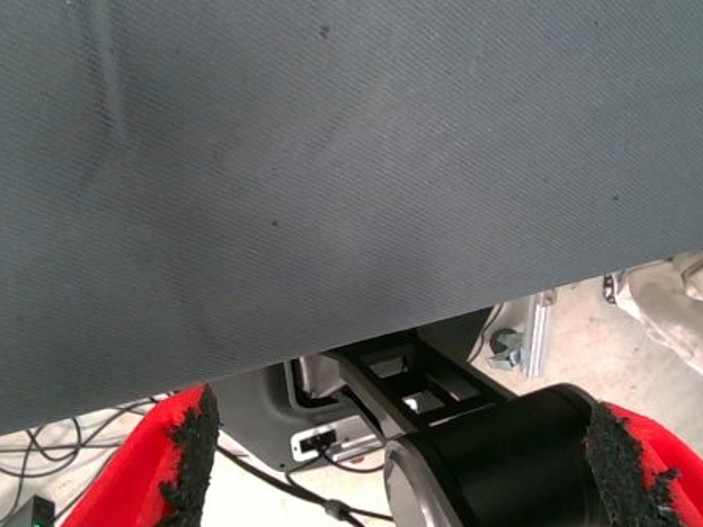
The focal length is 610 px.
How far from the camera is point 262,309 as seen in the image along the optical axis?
158 millimetres

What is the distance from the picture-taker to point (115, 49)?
0.121 m

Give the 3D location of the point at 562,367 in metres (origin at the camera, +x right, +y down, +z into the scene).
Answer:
(0.529, 0.262, 1.529)

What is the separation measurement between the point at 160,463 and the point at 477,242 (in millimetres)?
119

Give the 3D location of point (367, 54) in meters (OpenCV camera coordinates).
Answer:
(0.004, -0.048, 0.140)

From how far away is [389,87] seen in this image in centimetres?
14.6

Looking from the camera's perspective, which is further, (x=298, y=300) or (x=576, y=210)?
(x=576, y=210)

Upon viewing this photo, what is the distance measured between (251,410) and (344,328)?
748 mm

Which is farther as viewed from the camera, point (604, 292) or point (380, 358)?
point (604, 292)

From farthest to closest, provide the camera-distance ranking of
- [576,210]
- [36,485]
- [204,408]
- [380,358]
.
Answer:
[36,485], [380,358], [576,210], [204,408]

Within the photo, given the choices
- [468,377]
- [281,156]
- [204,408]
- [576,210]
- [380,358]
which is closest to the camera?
[204,408]

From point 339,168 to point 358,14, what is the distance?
0.035m

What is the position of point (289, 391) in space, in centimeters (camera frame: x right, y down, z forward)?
(-8.9, 18.5, 88.0)

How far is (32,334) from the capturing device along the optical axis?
139mm

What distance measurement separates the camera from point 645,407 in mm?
1723

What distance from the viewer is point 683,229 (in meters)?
0.204

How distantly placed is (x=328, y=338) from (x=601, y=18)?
11.1cm

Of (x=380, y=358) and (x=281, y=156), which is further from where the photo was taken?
(x=380, y=358)

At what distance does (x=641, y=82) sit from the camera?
17.2cm

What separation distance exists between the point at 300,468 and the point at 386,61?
0.892m

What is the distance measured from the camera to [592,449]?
9.9cm

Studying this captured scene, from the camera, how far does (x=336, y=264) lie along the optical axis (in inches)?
6.33
